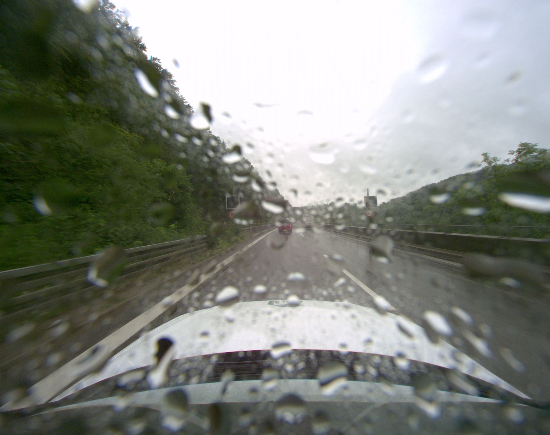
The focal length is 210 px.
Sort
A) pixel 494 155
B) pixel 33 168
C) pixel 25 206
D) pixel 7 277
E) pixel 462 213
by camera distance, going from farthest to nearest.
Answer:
pixel 462 213, pixel 494 155, pixel 33 168, pixel 25 206, pixel 7 277

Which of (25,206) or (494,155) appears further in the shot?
(494,155)

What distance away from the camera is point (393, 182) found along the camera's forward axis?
59.0 feet

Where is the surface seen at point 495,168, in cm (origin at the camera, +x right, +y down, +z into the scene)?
(1485, -326, 1387)

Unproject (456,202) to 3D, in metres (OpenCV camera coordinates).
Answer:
(14.64, -1.16, 16.64)

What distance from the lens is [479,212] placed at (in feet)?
45.6

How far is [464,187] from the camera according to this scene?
15.7m

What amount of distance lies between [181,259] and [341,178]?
15.8m

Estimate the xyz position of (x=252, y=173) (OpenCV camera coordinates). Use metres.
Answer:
(-1.86, -3.62, 17.99)

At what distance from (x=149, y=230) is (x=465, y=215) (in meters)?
20.6

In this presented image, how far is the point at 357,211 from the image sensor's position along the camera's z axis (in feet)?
63.3

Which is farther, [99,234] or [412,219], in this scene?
[412,219]

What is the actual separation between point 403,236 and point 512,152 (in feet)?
28.7

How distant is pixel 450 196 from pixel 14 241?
23303mm

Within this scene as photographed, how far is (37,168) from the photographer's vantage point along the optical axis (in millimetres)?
6746

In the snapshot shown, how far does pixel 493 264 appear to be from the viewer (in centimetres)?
664

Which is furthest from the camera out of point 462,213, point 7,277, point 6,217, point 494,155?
point 462,213

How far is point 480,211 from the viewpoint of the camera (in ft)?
47.5

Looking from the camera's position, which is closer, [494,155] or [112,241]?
[112,241]

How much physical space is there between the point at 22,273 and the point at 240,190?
556 inches

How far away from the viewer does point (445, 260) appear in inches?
299

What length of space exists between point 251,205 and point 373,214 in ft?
35.9

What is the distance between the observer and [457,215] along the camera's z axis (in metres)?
16.1
